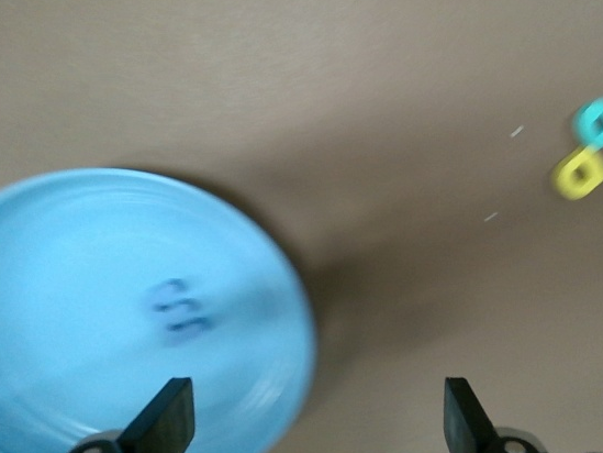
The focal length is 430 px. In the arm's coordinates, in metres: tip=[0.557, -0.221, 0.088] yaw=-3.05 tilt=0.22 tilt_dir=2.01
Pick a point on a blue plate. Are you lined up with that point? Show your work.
Blue plate: at (135, 282)
Spot straight below the gripper: (317, 284)
Error right in the picture ≈ -0.100 m
Error up in the picture ≈ 0.010 m
Picture right, in the arm's axes = (cos(yaw), sin(yaw)) = (cos(-3.05), sin(-3.05)) = (-0.996, -0.091)
Picture up, in the arm's axes = (-sin(yaw), cos(yaw)) = (0.091, -0.996)
Move = error right × picture right + error up × picture up = -0.100 × (-0.996, -0.091) + 0.010 × (0.091, -0.996) = (0.101, -0.001) m
Goal = tip + move = (0.557, -0.221) + (0.101, -0.001) = (0.658, -0.222) m
Length of the move = √(0.101² + (-0.001)²) = 0.101 m
Lined up (within 0.02 m)? 0.101 ≥ 0.02, so no
